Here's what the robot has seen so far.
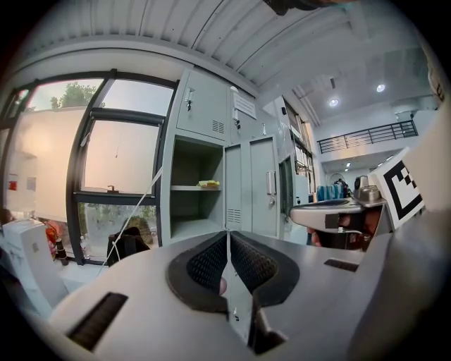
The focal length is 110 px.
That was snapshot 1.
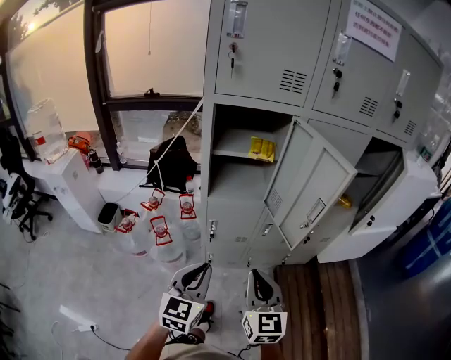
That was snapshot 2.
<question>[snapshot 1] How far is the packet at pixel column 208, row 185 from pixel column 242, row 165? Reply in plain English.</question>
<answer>Best guess: 181 mm.</answer>
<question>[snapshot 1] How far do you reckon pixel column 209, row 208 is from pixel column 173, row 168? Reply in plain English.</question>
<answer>I'd say 403 mm.</answer>
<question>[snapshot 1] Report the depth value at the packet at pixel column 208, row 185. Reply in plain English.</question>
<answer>I'd estimate 486 mm.</answer>
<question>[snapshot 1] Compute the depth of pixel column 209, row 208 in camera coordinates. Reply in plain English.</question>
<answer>About 652 mm from the camera.</answer>
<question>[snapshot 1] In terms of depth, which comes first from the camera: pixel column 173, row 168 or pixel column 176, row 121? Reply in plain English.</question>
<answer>It looks like pixel column 176, row 121 is nearer.</answer>
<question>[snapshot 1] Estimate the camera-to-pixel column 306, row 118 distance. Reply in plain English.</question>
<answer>I'd estimate 4351 mm.</answer>
